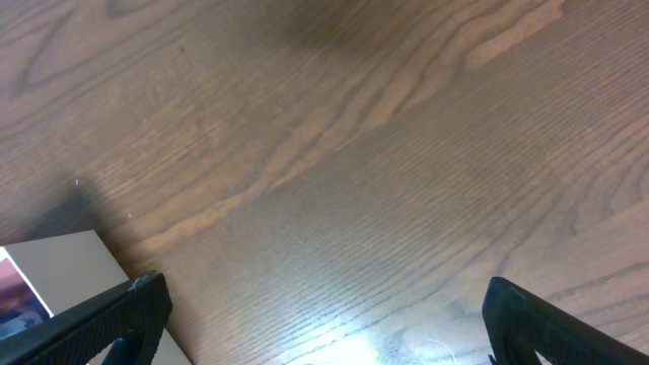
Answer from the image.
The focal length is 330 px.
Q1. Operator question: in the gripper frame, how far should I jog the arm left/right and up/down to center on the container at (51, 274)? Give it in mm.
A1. left by 232 mm / down by 117 mm

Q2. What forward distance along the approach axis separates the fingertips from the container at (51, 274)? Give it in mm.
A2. 147 mm

